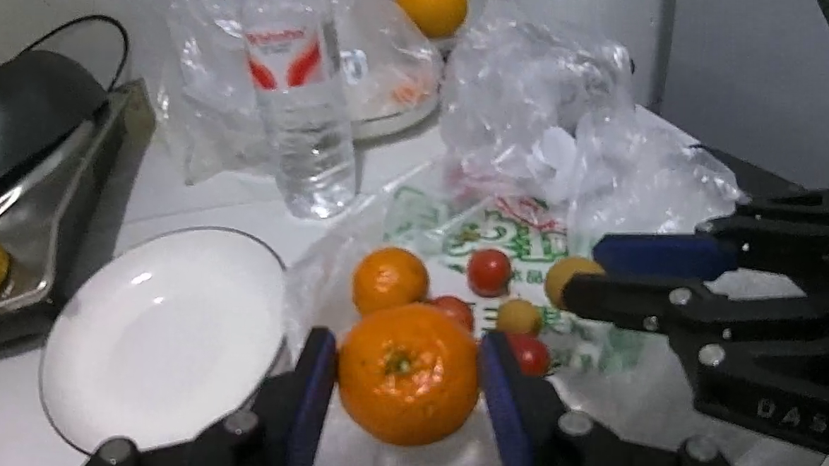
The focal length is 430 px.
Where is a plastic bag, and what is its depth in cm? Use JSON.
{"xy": [519, 78], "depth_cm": 29.3}
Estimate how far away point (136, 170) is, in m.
0.45
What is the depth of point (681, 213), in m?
0.25
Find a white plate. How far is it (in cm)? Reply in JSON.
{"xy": [169, 337], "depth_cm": 24.2}
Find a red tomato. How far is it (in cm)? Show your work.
Pixel: (487, 272)
Endpoints: (489, 249), (489, 296)
Size in pixels = 296 - 249 = 47 px
Real size ≈ 2.8 cm
Distance from the camera = focal length × real size / size in pixels = 430 × 2.8 / 47 = 25.6 cm
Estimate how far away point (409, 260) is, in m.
0.23
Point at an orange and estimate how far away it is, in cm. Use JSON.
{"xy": [405, 362], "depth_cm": 11.0}
